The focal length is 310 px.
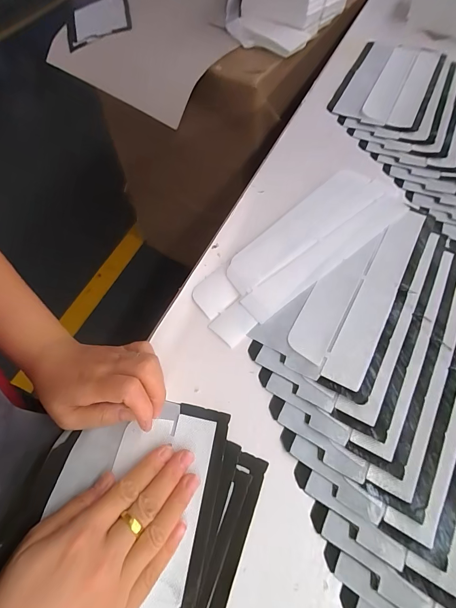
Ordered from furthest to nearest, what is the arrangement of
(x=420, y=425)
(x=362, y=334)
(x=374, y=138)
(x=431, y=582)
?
(x=374, y=138) > (x=362, y=334) > (x=420, y=425) > (x=431, y=582)

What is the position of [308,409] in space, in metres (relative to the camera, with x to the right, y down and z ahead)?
(0.065, 0.087, 0.259)

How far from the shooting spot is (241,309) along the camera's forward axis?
0.995 feet

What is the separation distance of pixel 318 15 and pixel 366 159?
1.166 feet

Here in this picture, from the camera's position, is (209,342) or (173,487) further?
(209,342)

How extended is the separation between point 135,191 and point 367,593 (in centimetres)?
109.9

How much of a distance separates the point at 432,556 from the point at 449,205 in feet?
1.115

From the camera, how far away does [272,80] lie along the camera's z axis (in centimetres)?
56.7

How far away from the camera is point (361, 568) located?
8.39 inches

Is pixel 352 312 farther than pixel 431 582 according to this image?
Yes

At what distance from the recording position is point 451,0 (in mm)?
521

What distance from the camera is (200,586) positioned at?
201 millimetres

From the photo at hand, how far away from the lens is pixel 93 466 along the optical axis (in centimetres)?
22.6

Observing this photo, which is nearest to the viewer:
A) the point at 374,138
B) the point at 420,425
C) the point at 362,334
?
the point at 420,425

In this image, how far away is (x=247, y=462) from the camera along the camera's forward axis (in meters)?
0.241

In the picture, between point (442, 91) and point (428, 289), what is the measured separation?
0.331m

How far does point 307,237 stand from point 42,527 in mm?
326

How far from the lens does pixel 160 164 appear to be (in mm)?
903

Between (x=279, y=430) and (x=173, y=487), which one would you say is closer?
(x=173, y=487)

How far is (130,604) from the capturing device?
0.177 m

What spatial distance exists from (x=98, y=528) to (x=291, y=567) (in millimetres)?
133

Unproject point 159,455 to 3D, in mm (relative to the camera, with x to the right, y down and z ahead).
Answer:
(-51, 112, 226)

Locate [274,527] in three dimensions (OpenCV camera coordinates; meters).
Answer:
(0.033, 0.160, 0.224)
